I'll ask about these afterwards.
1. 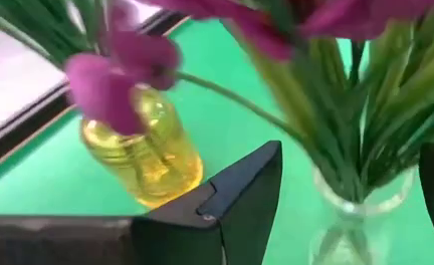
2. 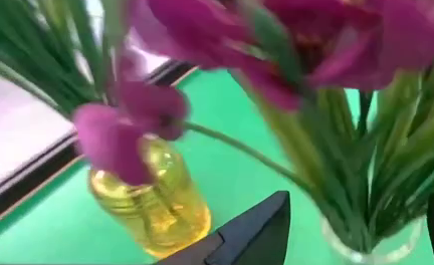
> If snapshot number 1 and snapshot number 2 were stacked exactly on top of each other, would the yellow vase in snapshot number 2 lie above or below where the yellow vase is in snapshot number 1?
Below
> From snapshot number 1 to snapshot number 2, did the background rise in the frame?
No
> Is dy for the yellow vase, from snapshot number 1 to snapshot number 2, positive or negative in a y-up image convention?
Negative
